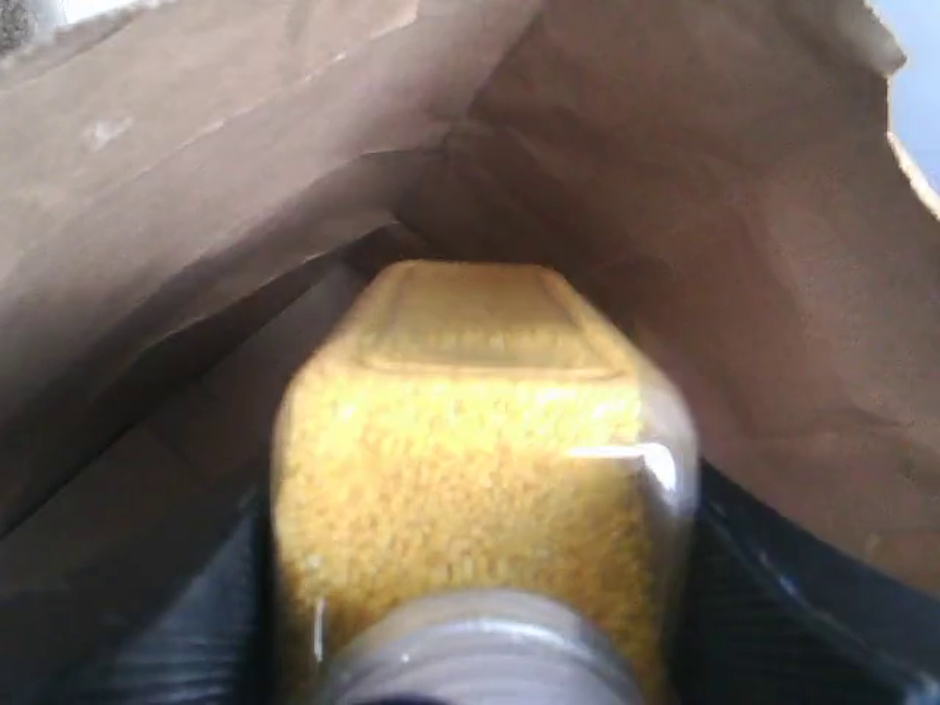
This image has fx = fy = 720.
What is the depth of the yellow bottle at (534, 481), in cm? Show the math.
Actual size ≈ 5.2 cm
Edge pixels: (270, 477), (698, 485)
Size in the image = √((698 - 270)² + (485 - 477)²) = 428 px
Distance from the camera = focal length × actual size / size in the image = 720 × 5.2 / 428 = 8.7 cm
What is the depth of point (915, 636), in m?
0.061
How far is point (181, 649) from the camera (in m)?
0.068
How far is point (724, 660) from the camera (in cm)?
8.5
